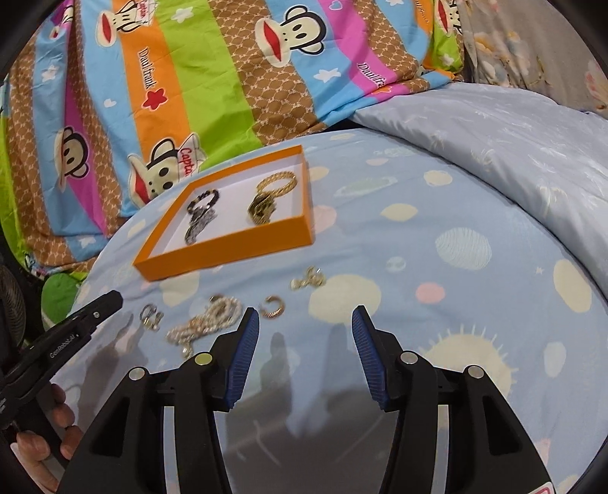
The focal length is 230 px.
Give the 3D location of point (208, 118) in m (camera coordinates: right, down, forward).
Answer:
(-0.222, -0.313, 0.437)

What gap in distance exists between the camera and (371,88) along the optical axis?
44.6cm

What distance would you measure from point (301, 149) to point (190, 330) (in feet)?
0.93

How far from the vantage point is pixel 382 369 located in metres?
0.07

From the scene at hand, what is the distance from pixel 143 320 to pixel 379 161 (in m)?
0.35

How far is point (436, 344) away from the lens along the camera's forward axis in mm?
115

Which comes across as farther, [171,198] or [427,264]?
[171,198]

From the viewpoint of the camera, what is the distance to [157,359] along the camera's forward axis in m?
0.16

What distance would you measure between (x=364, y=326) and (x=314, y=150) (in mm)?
361

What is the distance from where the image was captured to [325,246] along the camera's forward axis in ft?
0.65

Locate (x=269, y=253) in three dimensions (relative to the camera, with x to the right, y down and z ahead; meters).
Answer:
(-0.033, -0.002, 0.210)

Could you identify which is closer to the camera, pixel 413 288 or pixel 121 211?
pixel 413 288

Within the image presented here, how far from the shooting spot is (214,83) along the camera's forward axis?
421 mm

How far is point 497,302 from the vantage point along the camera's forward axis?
0.379 ft

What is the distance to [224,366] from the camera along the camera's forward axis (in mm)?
75

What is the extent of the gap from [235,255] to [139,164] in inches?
17.33

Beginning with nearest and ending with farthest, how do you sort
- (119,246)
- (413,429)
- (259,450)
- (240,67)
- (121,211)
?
(413,429) < (259,450) < (119,246) < (240,67) < (121,211)
